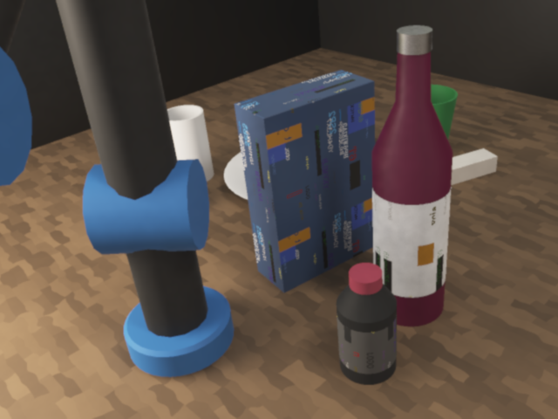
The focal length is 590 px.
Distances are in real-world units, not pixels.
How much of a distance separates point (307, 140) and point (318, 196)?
2.84 inches

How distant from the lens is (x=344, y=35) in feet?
4.749

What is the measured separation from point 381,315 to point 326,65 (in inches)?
38.79

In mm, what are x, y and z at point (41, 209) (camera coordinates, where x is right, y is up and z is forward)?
(-364, 1, 925)

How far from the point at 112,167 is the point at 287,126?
183 mm

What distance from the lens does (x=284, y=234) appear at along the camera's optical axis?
655 mm

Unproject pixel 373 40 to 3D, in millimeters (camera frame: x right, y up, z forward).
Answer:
(222, 396, 1384)

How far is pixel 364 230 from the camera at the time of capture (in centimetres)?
72.9

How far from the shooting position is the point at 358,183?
27.21 inches

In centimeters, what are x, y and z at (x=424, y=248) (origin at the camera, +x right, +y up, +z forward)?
(14.1, -3.8, 57.1)

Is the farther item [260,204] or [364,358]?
[260,204]

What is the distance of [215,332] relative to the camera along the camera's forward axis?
59.7cm

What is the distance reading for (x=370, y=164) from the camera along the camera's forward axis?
0.690m

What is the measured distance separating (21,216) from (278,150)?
50.0cm

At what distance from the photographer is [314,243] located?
68.8 cm

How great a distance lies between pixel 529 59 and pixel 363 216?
0.614 m

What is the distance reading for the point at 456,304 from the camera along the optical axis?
645 mm

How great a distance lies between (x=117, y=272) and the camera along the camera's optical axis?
761 millimetres

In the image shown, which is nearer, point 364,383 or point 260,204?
point 364,383

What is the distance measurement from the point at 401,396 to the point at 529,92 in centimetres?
80.5
